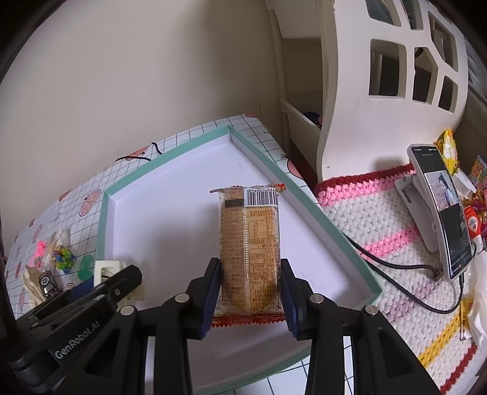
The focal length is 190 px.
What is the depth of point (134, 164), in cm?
32.3
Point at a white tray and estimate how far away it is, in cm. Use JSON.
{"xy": [159, 217], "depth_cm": 21.2}
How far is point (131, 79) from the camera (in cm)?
26.6
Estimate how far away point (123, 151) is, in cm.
38.5
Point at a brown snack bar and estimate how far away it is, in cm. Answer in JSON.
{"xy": [249, 213], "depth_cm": 11.0}
